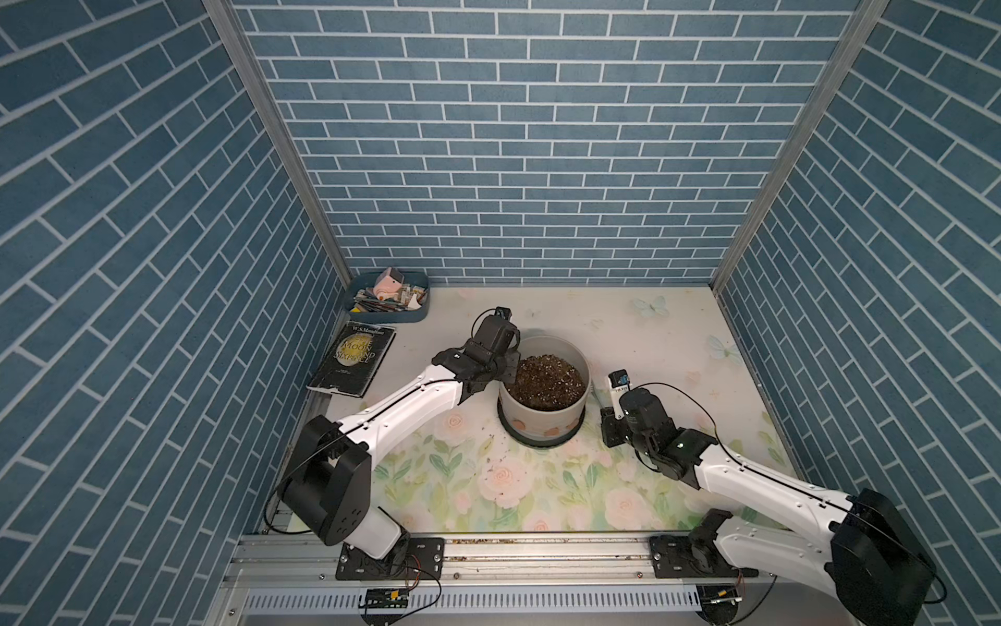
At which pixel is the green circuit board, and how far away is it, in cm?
(377, 598), 73.3 cm
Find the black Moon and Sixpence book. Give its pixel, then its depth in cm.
(350, 364), 102.5 cm
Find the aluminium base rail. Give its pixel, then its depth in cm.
(482, 581), 73.1 cm
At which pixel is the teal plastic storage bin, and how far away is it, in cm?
(412, 304), 111.4 cm
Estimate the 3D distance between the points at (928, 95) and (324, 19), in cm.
106.0
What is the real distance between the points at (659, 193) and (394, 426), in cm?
89.0
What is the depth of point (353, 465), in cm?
42.3
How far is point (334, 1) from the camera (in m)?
0.714
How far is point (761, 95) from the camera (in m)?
0.838
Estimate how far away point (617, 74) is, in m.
0.800
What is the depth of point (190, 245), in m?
0.657
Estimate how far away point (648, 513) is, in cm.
81.3
